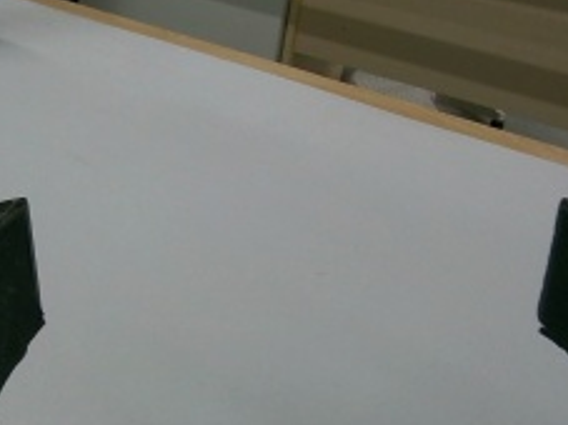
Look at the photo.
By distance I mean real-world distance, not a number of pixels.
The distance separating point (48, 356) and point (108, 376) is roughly 0.023m.
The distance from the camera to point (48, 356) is 0.186m.
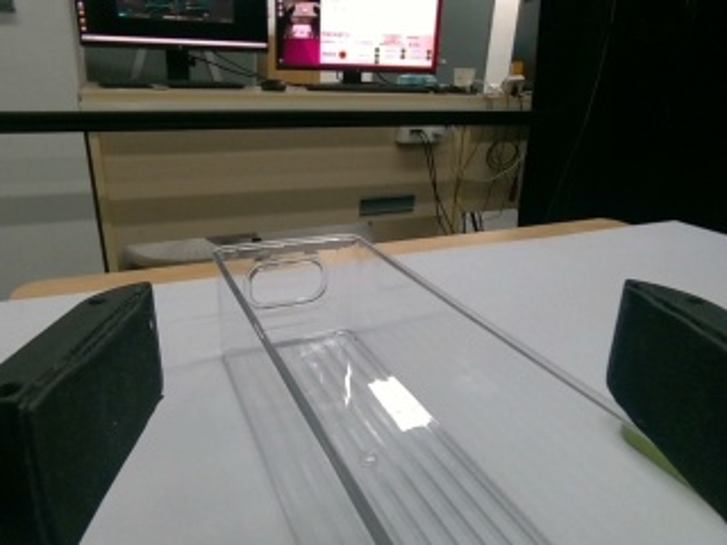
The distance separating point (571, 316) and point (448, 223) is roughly 1.439m.
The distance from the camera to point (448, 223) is 1.823m.
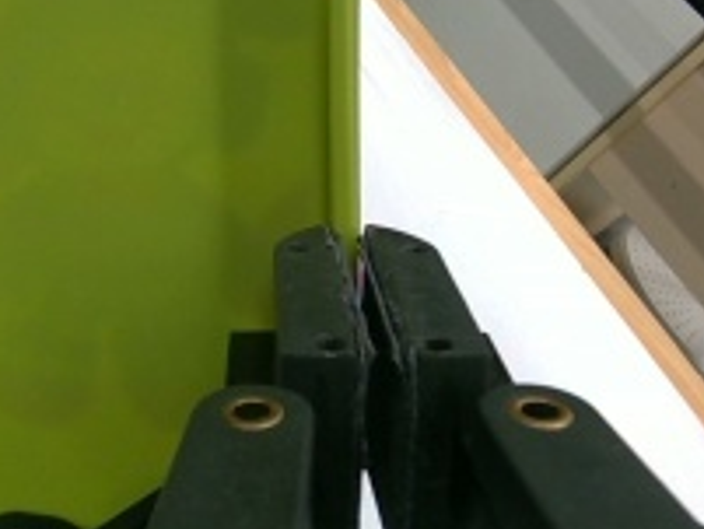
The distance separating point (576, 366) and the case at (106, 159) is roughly 0.302m.
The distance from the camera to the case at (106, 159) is 0.116m.
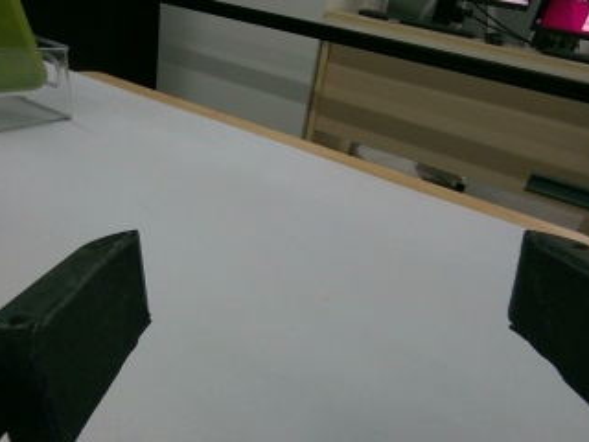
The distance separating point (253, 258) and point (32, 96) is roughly 0.296m.
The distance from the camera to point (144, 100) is 0.529m.
